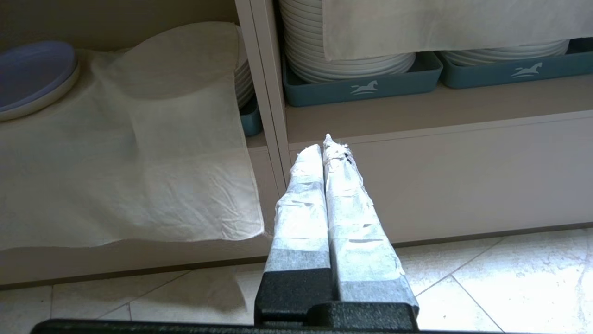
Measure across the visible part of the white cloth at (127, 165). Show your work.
True size ≈ 32.4 cm
Edge pixels: (123, 53), (131, 238)
Size in the image = √((131 - 123)² + (238 - 53)²) = 185 px
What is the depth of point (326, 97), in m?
0.490
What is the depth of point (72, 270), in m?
0.695
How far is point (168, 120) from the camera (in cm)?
42.8
